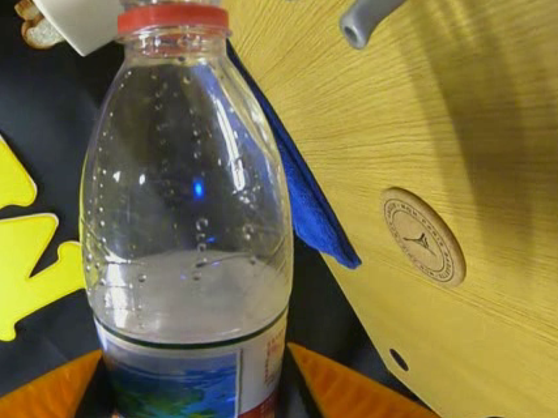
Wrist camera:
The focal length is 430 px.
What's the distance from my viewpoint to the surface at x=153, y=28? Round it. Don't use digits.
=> Nine centimetres
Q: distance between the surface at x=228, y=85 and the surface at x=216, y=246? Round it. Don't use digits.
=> Four centimetres
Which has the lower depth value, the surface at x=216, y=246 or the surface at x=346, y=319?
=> The surface at x=216, y=246
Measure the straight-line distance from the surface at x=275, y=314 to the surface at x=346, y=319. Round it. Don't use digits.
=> Sixty-nine centimetres
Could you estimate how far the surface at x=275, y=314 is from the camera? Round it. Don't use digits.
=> Eleven centimetres
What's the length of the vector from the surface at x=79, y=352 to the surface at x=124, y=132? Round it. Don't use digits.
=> Seventy-one centimetres
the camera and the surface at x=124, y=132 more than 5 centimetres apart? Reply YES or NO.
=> YES
